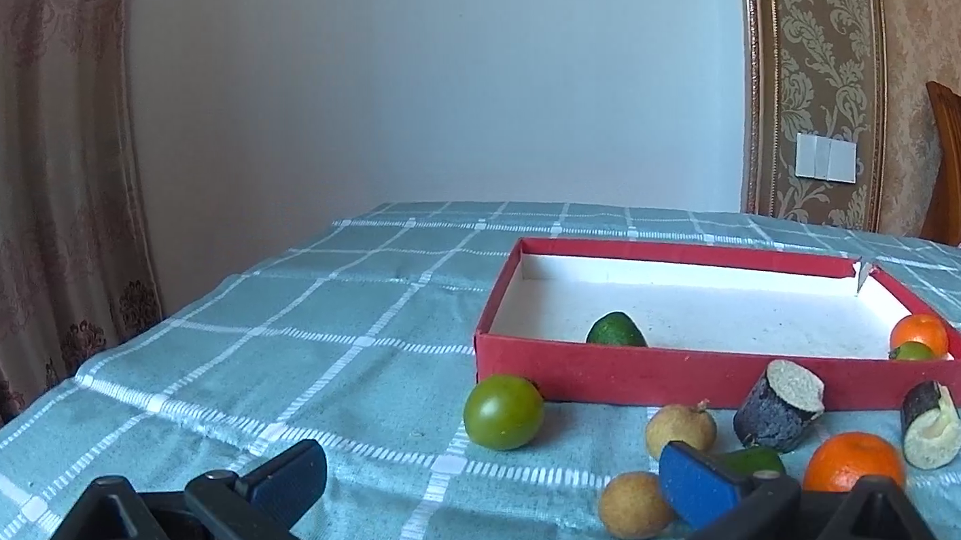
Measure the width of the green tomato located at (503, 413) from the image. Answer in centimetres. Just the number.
3.4

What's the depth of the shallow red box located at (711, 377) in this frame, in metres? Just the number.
0.225

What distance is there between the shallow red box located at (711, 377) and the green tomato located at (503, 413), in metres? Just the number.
0.102

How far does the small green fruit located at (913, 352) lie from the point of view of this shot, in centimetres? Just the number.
21.8

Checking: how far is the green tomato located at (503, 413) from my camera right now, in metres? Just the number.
0.207

